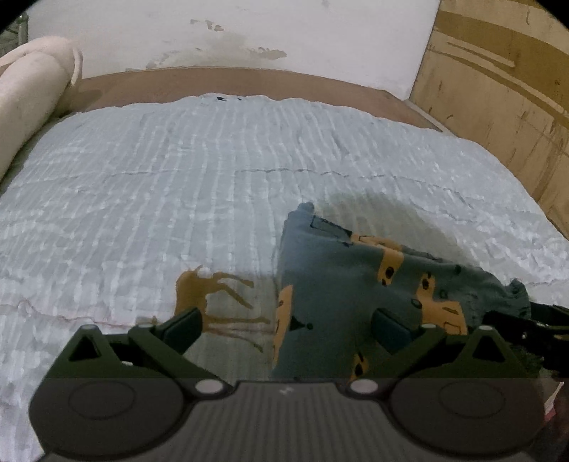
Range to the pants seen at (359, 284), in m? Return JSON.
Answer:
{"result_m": 0.169}
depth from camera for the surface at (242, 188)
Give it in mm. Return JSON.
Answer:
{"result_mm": 282}
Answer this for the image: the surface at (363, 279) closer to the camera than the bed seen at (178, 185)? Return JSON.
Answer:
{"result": true}
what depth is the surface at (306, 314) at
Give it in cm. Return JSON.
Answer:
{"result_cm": 14.8}
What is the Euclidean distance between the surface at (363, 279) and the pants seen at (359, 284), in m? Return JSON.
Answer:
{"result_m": 0.007}
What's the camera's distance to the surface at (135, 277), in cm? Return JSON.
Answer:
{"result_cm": 18.4}
